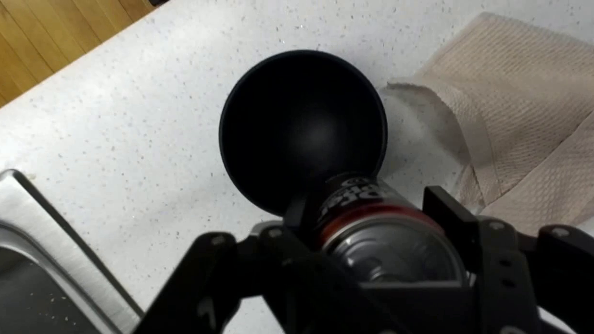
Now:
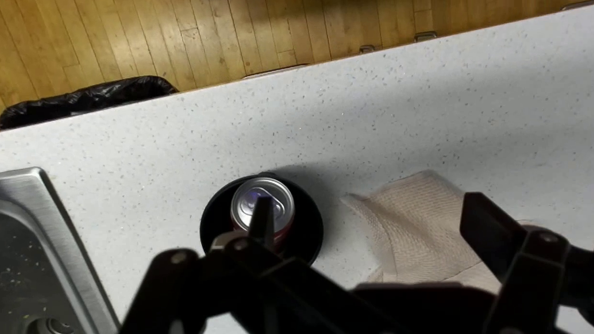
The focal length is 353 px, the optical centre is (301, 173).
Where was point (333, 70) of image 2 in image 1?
out of view
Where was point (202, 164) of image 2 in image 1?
[203, 99]
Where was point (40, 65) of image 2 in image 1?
hidden
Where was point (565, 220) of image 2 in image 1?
out of view
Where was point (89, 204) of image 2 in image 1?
[86, 198]
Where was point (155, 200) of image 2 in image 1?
[162, 167]
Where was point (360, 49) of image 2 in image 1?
hidden
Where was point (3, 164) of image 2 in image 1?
out of view
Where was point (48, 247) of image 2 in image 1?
[55, 271]
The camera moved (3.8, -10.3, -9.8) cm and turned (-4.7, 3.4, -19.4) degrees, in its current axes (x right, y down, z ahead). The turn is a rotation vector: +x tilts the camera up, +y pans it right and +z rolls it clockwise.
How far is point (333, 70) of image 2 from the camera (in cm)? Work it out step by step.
Same point in image 1: out of view, so can't triangulate
Estimated depth ≈ 36.1 cm
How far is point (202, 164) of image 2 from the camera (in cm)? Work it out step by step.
Same point in image 1: (203, 99)
Lens distortion: small
Without the rotation = (203, 99) rotated by (4.7, -3.4, 19.4) degrees = (214, 34)
Parallax in y = 34 - 164 = -130 px
Pixels from centre = 34 - 173 = -139 px
Depth = (focal length · move down - pixels from centre · move ahead) / parallax = (353 · (-10.3) - (-139) · (-9.8)) / (-130) = (-3635.9 - 1362.2) / (-130) = -4998.1 / (-130) = 38.4 cm
